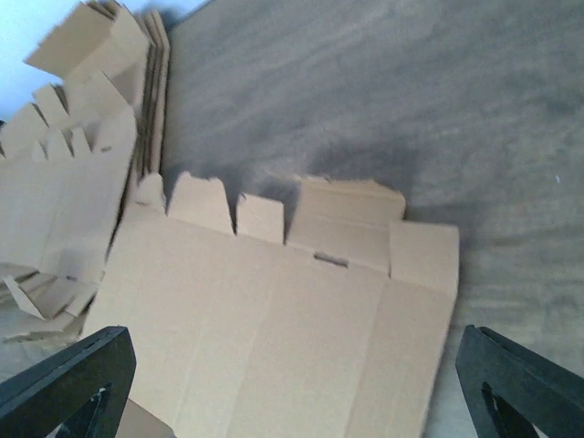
> Compute the norm of the vector from point column 257, row 397 to the blank located at column 283, row 328.
roughly 5.5 cm
> camera distance: point column 257, row 397 less than point column 156, row 239? (yes/no)
yes
> i need the depth for the blank located at column 283, row 328
roughly 27.4 cm
> Of point column 336, row 392 and point column 143, row 331, which sits deeper in the scene?
point column 143, row 331
> Estimate depth: point column 471, row 45.
roughly 25.1 cm
